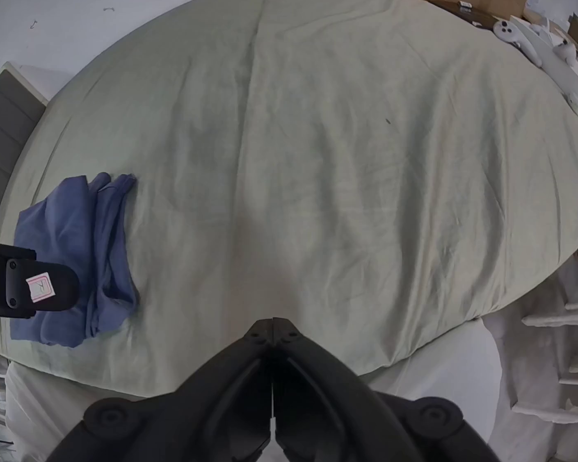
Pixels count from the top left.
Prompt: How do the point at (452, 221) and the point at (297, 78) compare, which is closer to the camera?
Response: the point at (452, 221)

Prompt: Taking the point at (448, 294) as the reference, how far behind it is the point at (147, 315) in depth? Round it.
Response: 3 centimetres

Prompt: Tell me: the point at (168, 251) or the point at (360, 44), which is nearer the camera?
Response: the point at (168, 251)

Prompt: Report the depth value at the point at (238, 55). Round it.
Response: 27 centimetres

